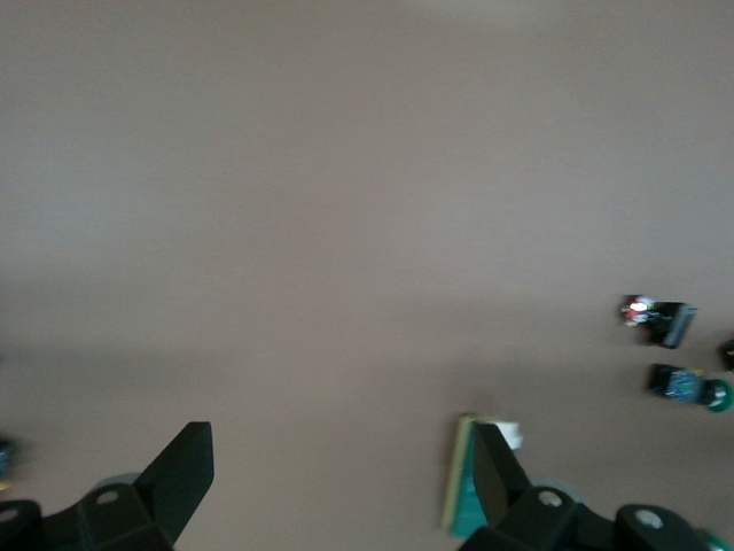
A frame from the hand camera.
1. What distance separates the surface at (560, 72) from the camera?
around 472 mm
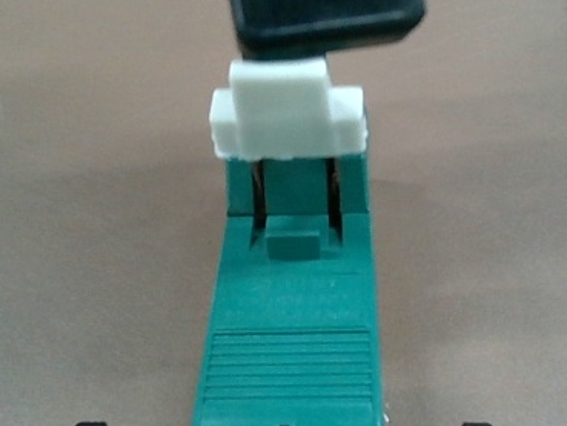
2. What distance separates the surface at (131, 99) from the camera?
around 295 mm
